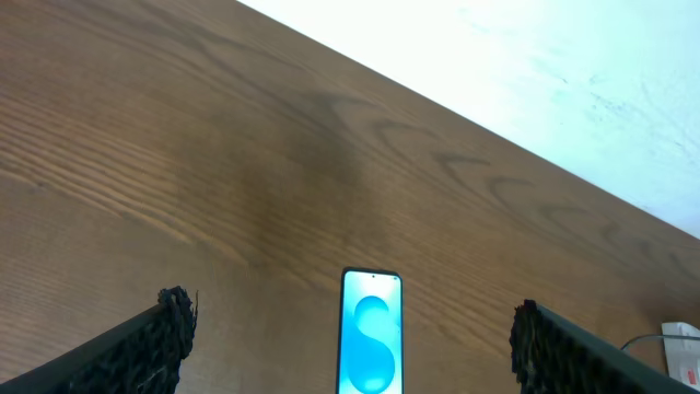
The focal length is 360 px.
Operator: In the direction the fingers point, how far is the phone @ (370, 327) ahead of the jaws?
Robot: 22.4cm.
Operator: In this wrist-cam shot, is the phone @ (370, 327) on the left or the right side of the fingers?
Robot: Right.
